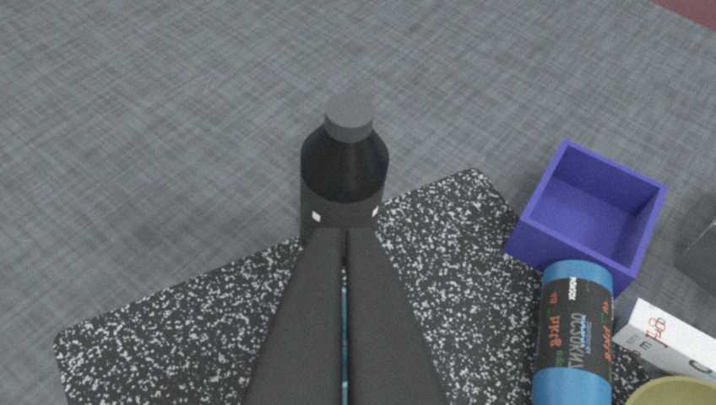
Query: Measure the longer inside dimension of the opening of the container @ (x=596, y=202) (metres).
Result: 0.088
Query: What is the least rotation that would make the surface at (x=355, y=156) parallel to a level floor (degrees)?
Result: 59
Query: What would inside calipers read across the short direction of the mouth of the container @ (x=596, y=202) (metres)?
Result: 0.077
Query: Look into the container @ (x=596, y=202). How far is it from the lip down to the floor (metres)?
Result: 0.040
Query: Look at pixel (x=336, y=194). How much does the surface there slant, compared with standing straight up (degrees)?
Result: 0
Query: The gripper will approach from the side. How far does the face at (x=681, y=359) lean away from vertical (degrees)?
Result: 0
